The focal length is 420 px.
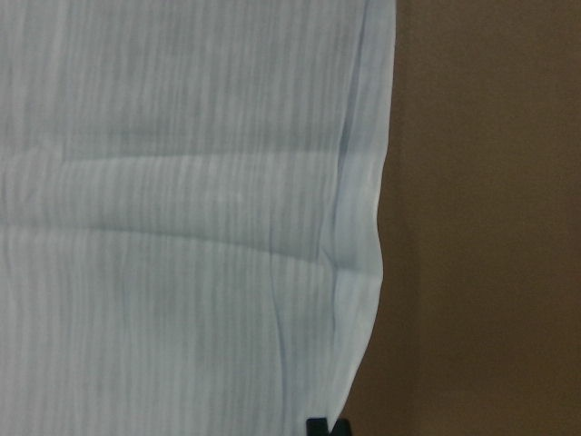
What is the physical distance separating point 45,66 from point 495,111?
180 mm

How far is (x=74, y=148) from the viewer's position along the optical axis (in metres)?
0.166

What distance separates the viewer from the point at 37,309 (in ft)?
0.540

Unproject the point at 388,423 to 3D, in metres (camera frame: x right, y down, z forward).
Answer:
(0.038, 0.080, 0.163)

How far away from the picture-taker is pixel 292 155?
16.4 cm

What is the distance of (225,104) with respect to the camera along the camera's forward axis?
16.6 cm

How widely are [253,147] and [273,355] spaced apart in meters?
0.082

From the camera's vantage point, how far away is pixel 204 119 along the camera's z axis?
166 mm

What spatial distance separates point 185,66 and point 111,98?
0.106 feet

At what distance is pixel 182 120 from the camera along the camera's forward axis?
0.166 meters

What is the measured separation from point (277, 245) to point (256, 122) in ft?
0.162

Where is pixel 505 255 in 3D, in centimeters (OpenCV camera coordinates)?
(8.4, 1.5, 16.4)

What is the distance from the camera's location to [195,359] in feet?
0.539

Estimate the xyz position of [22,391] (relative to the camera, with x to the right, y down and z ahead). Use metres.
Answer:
(-0.106, 0.069, 0.164)

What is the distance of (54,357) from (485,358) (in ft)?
0.552

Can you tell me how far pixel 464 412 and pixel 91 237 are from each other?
161 millimetres

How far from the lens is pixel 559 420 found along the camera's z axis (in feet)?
0.532

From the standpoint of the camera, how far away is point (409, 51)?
167 mm
